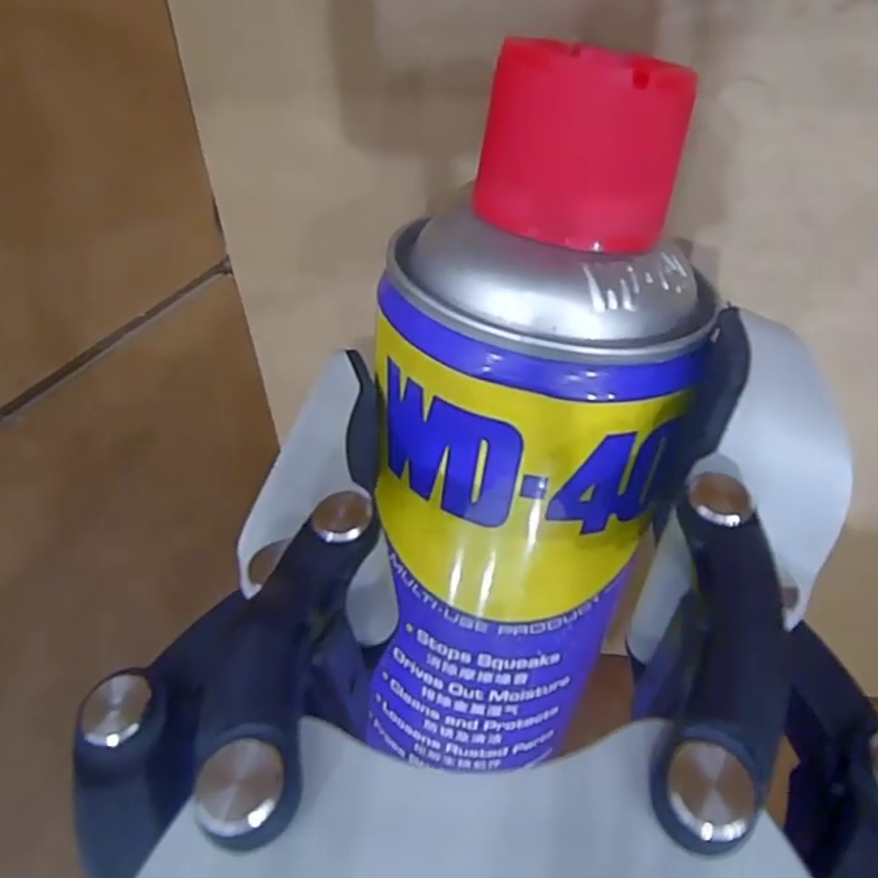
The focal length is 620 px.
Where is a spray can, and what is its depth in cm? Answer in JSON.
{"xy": [540, 352], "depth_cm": 8.8}
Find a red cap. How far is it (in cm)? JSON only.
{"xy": [585, 131], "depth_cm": 8.4}
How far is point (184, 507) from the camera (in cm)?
16.1
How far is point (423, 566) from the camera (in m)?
0.108
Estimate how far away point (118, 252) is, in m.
0.132
